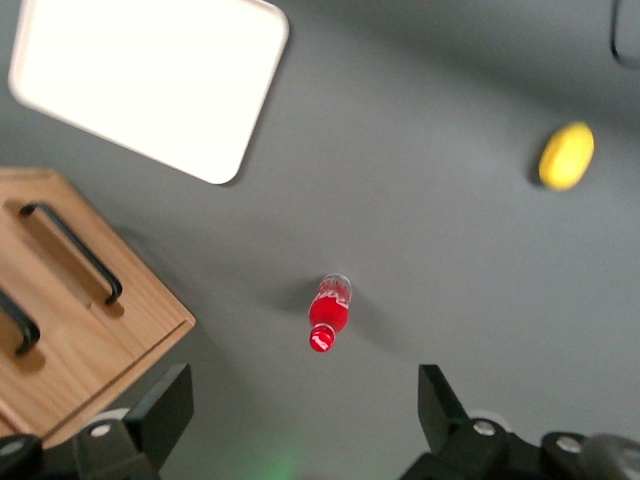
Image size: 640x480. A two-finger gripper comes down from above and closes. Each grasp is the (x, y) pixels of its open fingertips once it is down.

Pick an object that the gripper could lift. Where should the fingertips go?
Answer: [[293, 329], [353, 326]]

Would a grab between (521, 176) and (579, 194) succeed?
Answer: No

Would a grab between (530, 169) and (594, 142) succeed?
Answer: Yes

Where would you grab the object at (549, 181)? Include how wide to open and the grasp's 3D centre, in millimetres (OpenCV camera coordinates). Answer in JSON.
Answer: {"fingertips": [[532, 149], [591, 167]], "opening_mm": 86, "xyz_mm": [332, -115, 535]}

